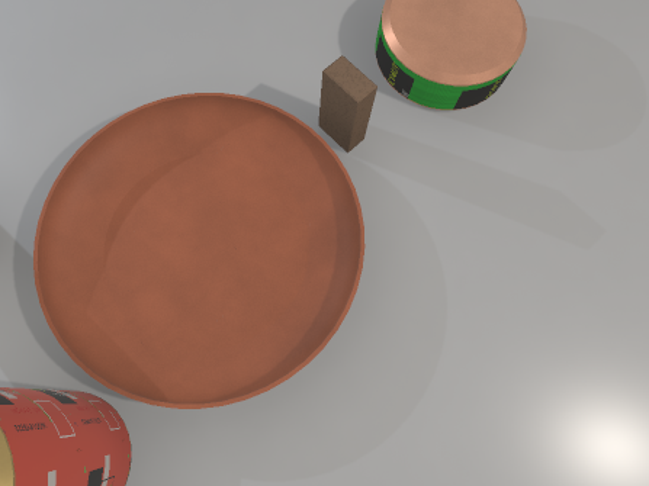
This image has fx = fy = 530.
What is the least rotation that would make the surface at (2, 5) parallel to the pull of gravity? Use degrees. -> 90
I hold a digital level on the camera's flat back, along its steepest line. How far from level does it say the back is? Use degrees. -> 17
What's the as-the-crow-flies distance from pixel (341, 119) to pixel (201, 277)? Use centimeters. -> 11.6
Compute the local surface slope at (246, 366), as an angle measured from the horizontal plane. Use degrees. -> 23
